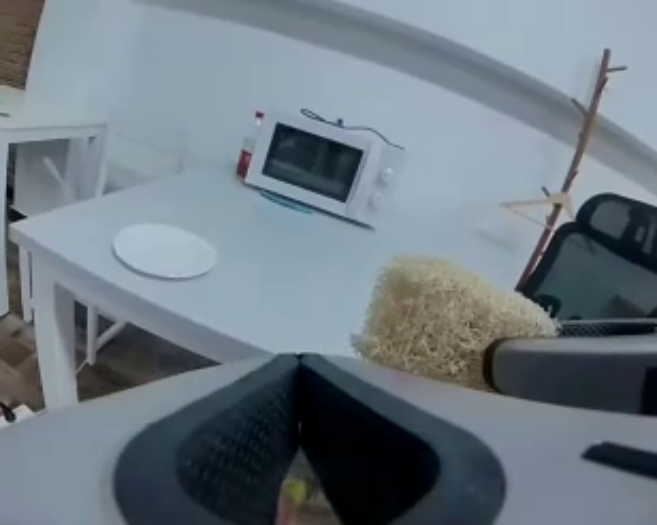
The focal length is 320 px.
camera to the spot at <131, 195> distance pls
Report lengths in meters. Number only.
0.578

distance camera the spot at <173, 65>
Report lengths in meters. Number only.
1.175

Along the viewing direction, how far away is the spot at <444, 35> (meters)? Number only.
1.003

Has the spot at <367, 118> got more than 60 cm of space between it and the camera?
yes

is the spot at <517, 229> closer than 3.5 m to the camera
yes

